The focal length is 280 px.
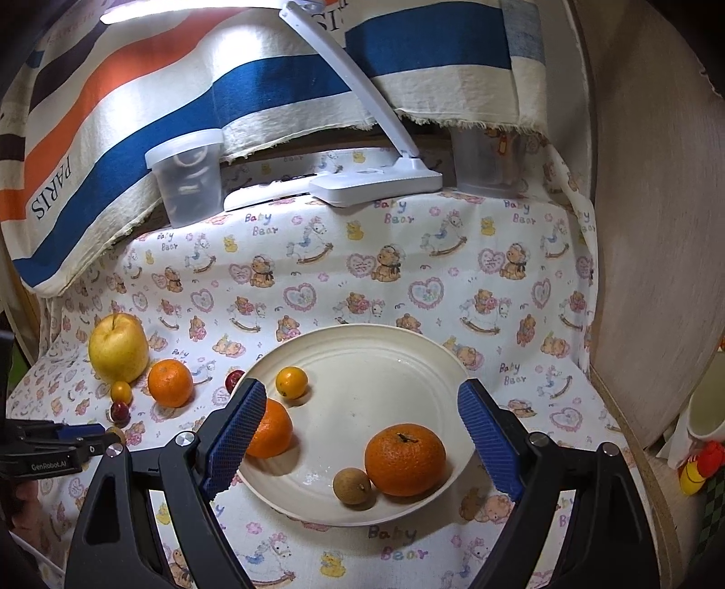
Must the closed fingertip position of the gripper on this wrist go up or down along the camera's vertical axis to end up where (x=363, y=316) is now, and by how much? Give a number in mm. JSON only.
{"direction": "up", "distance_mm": 25}

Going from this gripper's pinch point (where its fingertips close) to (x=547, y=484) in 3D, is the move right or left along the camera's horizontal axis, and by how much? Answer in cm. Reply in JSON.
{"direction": "right", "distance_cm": 4.6}

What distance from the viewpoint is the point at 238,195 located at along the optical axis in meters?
0.29

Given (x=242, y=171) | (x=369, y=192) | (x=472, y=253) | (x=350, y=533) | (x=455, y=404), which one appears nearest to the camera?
(x=350, y=533)

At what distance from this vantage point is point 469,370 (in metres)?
0.27

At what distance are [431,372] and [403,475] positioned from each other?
11.5 centimetres

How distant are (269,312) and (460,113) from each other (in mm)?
277

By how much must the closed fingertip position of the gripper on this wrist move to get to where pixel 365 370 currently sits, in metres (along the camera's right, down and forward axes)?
(0.002, 0.023, 0.122)

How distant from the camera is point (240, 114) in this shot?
0.23 meters

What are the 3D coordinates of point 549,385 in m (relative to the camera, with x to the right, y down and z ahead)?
(0.200, 0.085, 0.241)

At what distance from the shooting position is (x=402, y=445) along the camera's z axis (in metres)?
0.15

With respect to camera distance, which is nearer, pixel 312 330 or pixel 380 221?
pixel 380 221

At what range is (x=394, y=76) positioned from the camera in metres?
0.18

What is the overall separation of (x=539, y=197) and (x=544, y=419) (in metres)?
0.25

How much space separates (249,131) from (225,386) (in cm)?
26.8

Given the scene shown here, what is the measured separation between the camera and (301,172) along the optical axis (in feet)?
1.11

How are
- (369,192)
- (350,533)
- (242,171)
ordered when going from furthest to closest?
(242,171), (369,192), (350,533)

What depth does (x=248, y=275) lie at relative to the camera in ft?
0.93

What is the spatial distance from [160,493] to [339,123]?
17.28 inches

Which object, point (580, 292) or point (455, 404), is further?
point (580, 292)

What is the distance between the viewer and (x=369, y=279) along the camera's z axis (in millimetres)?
278

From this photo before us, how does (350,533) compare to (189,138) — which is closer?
(350,533)

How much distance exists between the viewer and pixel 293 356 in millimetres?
262

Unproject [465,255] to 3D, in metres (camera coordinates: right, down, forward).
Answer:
(0.102, -0.050, 0.261)

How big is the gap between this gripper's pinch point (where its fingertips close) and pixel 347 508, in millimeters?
91

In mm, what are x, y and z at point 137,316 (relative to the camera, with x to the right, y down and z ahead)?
(-344, 16, 324)

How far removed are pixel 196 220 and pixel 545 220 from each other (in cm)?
39.1
